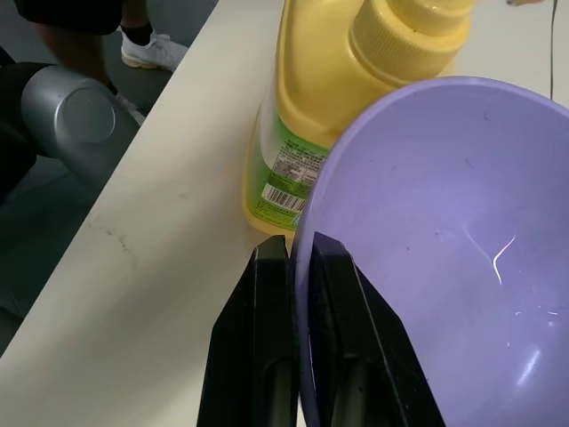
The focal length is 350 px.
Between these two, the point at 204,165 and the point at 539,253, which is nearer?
the point at 539,253

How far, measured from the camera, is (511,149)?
4.95 inches

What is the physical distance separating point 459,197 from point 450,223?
1.1cm

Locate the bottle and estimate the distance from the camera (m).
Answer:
(311, 133), 0.137 m

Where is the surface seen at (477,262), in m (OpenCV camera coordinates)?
(0.081, 0.020, 0.142)

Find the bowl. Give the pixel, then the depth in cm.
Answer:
(444,249), 13.9 cm

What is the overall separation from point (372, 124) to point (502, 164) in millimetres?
70

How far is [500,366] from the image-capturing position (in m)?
0.137

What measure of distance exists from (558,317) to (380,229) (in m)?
0.083

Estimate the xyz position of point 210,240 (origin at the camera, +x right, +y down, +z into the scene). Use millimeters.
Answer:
(-46, 18, 234)

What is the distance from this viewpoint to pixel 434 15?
96 millimetres

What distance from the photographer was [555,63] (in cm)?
39.9

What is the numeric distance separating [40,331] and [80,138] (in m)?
0.218

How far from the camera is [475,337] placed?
13.7 centimetres

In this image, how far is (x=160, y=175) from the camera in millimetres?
241

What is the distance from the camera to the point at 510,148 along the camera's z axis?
0.412 feet

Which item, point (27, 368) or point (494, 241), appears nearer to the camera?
point (494, 241)

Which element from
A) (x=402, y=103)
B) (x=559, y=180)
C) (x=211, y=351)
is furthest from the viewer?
(x=559, y=180)

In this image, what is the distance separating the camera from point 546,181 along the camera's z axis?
0.428 feet
